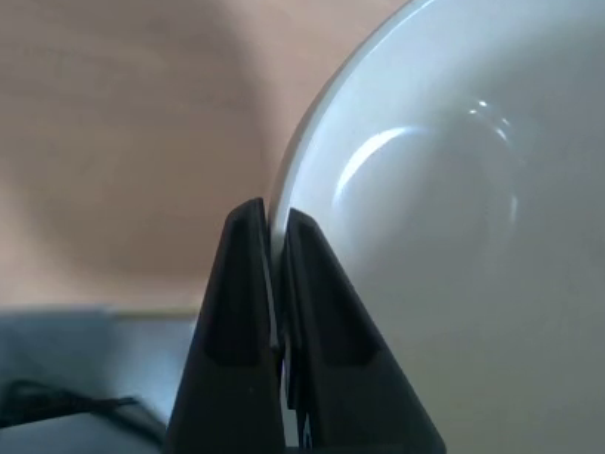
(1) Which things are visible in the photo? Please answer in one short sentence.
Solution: The photo shows a white bowl, a dark two-fingered gripper, a light brown wooden-looking surface, and a blurry dark cable-like object on a bluish-grey area.
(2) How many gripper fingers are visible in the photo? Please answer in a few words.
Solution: Two gripper fingers.
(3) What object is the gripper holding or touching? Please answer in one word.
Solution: Bowl
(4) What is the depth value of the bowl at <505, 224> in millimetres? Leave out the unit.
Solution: 181
